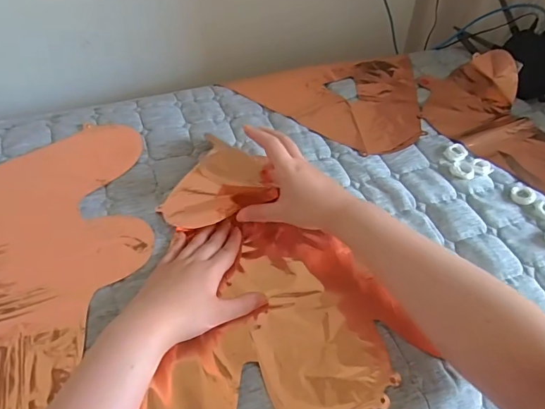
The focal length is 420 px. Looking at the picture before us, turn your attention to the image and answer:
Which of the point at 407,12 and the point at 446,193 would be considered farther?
the point at 407,12

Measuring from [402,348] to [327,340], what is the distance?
77mm

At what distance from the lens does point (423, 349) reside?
16.94 inches

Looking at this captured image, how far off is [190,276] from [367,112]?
16.23 inches

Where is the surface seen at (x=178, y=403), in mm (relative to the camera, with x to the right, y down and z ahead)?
(-84, 180, 400)

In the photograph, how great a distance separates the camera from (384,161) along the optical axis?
618 millimetres

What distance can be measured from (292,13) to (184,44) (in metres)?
0.258

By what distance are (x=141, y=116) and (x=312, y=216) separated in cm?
35.4

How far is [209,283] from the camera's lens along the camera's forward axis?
45.2cm

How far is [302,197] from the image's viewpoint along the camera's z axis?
476 mm

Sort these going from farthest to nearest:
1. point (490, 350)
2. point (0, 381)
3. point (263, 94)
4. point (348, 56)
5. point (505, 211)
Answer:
1. point (348, 56)
2. point (263, 94)
3. point (505, 211)
4. point (0, 381)
5. point (490, 350)

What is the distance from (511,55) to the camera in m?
0.710

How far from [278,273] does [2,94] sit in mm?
700

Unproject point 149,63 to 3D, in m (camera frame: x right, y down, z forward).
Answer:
(-0.273, -0.318, 0.942)

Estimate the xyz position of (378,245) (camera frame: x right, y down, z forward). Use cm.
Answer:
(10.6, 3.9, 41.6)

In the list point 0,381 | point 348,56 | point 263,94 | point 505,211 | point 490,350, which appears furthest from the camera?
point 348,56

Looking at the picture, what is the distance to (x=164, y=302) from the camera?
1.395 feet

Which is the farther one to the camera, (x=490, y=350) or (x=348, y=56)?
(x=348, y=56)

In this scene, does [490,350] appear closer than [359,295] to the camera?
Yes

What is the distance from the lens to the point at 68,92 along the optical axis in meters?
0.877

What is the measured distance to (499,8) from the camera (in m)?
0.735

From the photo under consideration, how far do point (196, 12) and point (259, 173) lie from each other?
0.547 m

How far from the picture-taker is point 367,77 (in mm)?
748
